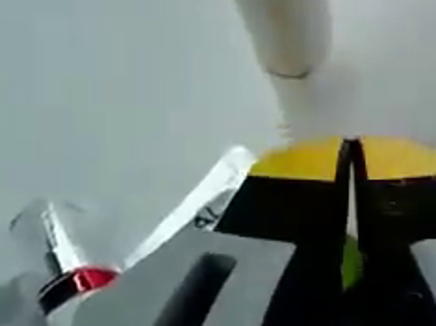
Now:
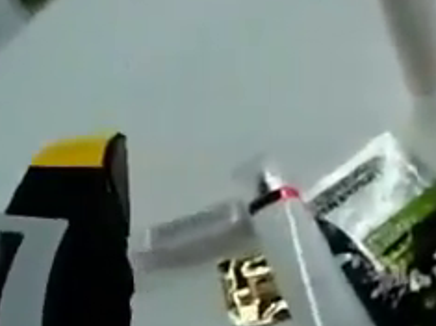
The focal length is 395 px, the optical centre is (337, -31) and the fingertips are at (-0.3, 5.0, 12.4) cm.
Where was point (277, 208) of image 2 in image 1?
[68, 310]
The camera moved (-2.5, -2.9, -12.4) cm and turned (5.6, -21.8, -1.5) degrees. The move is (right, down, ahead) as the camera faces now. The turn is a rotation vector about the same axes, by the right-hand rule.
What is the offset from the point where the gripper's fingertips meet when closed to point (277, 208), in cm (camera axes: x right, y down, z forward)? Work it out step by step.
Same point in image 1: (68, 310)
Lens distortion: too large to triangulate
Estimated depth: about 22.8 cm
Right of the camera: about -4.0 cm
Down from the camera: about 16.1 cm
Offset = (right, down, depth) - fingertips = (-4.0, 16.1, 22.8) - (-0.3, 5.0, 12.4) = (-3.7, 11.1, 10.4) cm
Between the fingers? no
